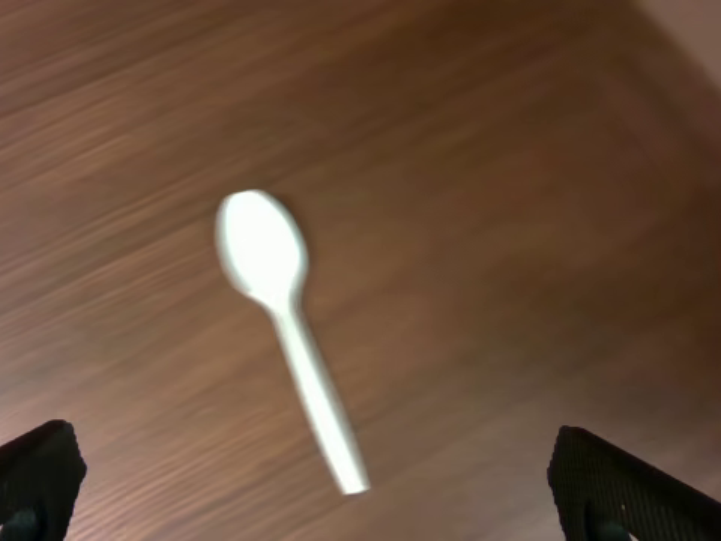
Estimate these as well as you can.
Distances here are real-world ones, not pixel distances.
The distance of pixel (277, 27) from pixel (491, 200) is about 0.177 m.
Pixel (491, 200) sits 0.293 m from the camera.
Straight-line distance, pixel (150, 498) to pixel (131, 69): 0.254 m.
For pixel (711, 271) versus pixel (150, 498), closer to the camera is pixel (150, 498).
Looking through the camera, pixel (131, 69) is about 0.297 m away.
